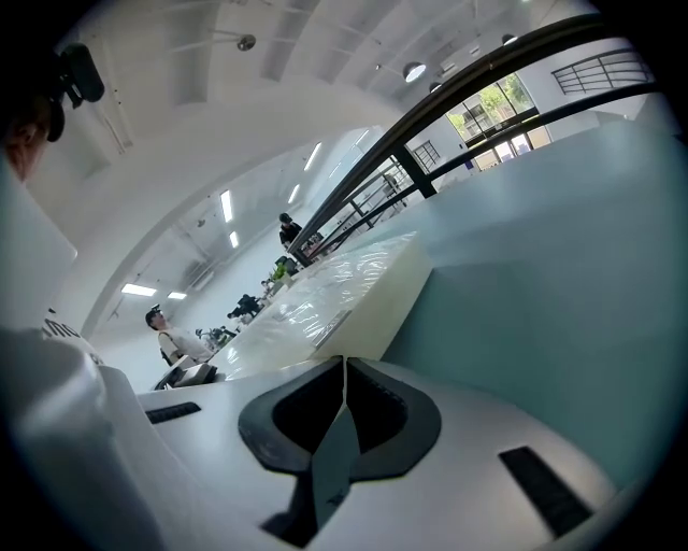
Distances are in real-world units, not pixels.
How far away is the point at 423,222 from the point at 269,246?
5.87 m

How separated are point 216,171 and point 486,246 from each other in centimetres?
222.0

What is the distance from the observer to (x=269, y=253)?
5343mm

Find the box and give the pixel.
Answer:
(324,291)

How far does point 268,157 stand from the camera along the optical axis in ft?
5.59

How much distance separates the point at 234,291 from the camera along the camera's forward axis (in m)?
4.87

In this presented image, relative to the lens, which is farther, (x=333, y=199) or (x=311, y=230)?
(x=311, y=230)

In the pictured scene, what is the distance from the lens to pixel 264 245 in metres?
5.37

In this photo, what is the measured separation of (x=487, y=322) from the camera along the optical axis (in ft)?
0.35

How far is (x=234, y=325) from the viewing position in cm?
466.2

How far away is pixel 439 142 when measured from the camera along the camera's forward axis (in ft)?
13.94

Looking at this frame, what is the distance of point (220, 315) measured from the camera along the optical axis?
182.28 inches

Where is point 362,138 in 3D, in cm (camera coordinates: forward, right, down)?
(396.3, 51.2, -411.5)

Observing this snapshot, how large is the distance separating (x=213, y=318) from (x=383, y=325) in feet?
21.26

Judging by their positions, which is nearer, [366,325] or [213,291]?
[366,325]

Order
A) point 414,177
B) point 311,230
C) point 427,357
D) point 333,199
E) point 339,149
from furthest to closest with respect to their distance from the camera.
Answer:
point 339,149, point 311,230, point 333,199, point 414,177, point 427,357

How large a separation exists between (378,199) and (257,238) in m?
4.42

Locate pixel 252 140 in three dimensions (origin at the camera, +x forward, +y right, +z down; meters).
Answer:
(1.532, -1.188, -1.730)
